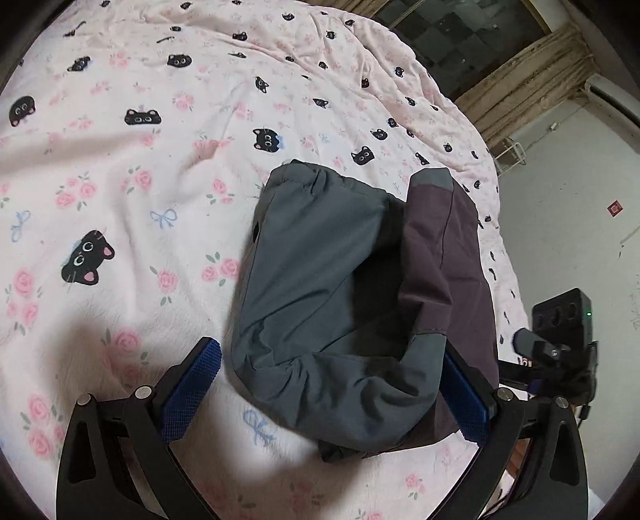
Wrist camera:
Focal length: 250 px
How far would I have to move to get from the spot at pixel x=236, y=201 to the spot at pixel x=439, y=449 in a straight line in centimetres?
That's roughly 24.4 cm.

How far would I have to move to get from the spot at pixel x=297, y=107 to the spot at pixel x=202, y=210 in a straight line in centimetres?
That's roughly 22.4 cm.

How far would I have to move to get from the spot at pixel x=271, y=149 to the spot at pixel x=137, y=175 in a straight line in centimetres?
That's roughly 12.6 cm.

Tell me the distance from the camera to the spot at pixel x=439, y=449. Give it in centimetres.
It's roughly 14.5 cm from the lens.

